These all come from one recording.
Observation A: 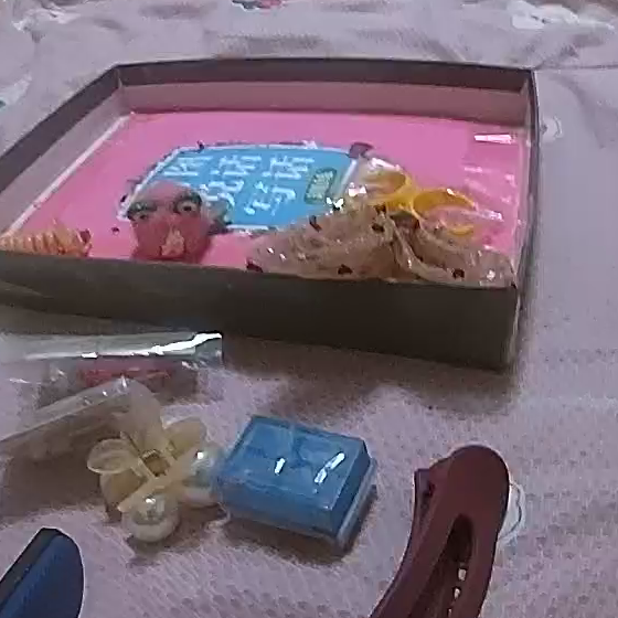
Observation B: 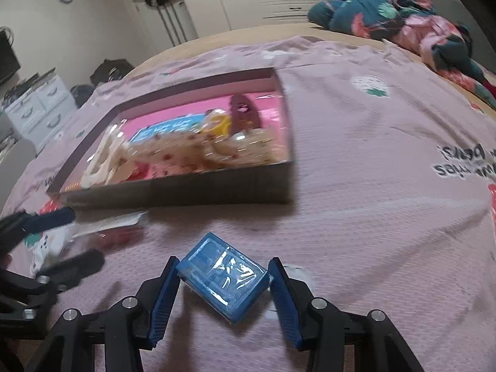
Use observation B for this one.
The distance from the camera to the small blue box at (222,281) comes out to 0.099 m.
